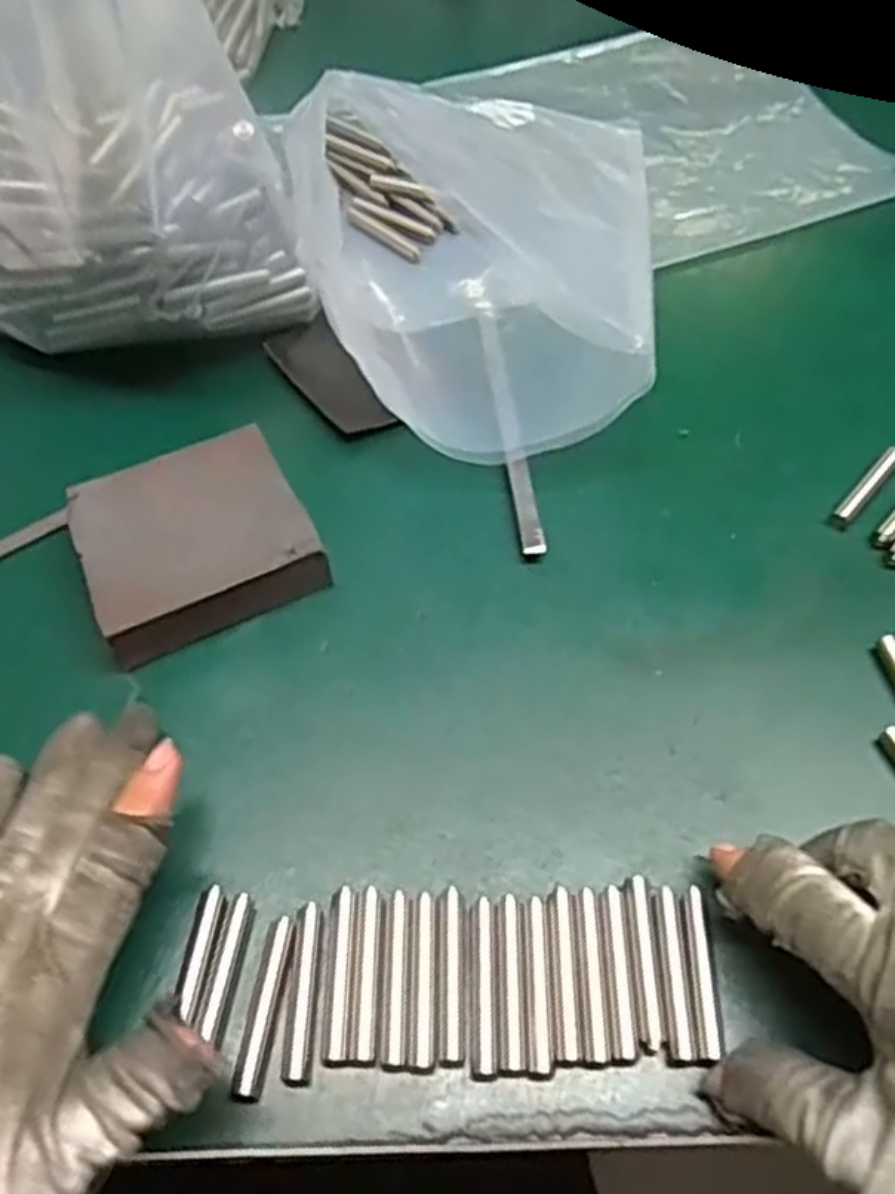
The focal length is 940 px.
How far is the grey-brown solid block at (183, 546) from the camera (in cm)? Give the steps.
Endpoints: (87, 593), (302, 503)
Real size: about 8.7 cm
Size in the image = sqrt((302 - 87)^2 + (593 - 503)^2) = 233 px
Distance from the camera = focal length * real size / size in the image = 940 * 8.7 / 233 = 35.1 cm
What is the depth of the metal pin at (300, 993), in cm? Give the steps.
Endpoints: (309, 902), (294, 1086)
Real size: about 5.3 cm
Size in the image = sqrt((309 - 294)^2 + (1086 - 902)^2) = 185 px
Distance from the camera = focal length * real size / size in the image = 940 * 5.3 / 185 = 26.9 cm
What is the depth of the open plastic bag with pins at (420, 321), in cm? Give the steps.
Endpoints: (472, 100), (474, 465)
Real size: about 14.7 cm
Size in the image = sqrt((474 - 472)^2 + (465 - 100)^2) = 365 px
Distance from the camera = focal length * real size / size in the image = 940 * 14.7 / 365 = 37.9 cm
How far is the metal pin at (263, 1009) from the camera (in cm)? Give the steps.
Endpoints: (285, 915), (242, 1101)
Real size: about 5.5 cm
Size in the image = sqrt((285 - 242)^2 + (1101 - 915)^2) = 191 px
Distance from the camera = focal length * real size / size in the image = 940 * 5.5 / 191 = 27.1 cm
